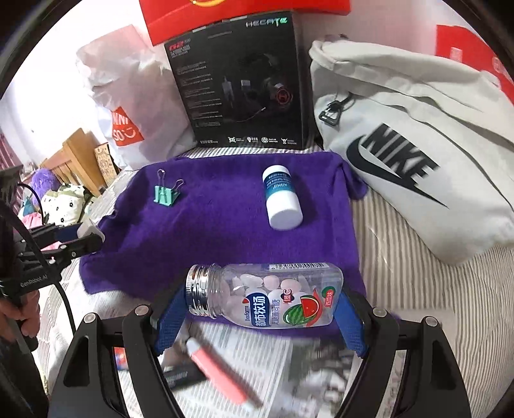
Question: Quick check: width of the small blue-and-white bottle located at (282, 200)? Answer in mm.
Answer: 33

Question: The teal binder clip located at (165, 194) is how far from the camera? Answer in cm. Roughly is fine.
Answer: 27

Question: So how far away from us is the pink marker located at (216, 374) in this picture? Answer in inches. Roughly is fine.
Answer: 5

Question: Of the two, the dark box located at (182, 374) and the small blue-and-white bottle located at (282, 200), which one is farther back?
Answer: small blue-and-white bottle

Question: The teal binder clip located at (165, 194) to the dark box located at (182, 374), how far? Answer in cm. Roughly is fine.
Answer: 24

